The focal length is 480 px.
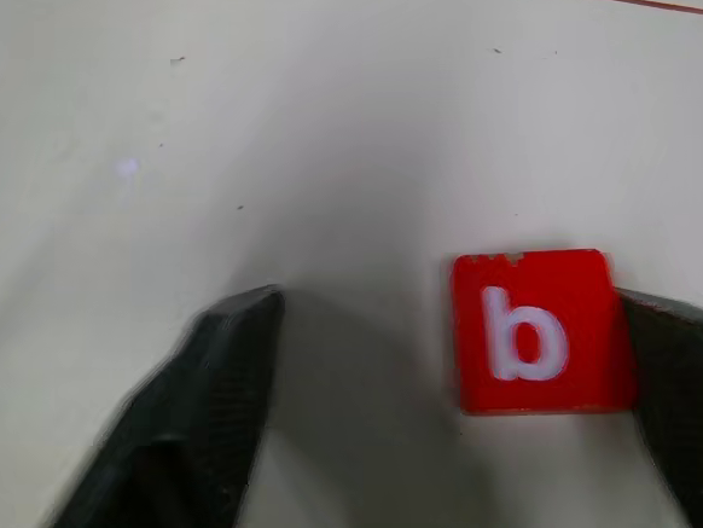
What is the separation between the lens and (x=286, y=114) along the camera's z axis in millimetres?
134

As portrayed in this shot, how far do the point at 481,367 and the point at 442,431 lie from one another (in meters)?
0.017

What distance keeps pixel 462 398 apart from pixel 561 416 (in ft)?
0.079

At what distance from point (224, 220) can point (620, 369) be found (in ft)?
0.305

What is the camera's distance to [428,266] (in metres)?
0.112

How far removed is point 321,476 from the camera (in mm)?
93

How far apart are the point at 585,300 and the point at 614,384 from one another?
16mm

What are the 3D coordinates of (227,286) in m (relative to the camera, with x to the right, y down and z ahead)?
(-0.029, 0.005, 0.112)

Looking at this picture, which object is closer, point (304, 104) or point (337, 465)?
point (337, 465)

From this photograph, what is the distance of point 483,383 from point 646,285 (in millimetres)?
51

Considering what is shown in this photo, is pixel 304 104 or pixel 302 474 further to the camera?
pixel 304 104

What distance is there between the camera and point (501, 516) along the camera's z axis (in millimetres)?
90

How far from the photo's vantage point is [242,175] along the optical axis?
0.125 meters

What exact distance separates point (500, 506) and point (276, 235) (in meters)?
0.077

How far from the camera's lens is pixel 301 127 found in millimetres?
131

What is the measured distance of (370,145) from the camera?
127 mm

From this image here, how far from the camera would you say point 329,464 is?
94 millimetres

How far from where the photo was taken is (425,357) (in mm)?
104

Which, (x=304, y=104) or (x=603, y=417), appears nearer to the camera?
(x=603, y=417)

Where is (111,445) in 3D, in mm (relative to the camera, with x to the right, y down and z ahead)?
(-31, 23, 61)

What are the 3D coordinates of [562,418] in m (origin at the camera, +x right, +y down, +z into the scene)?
(0.045, 0.033, 0.099)
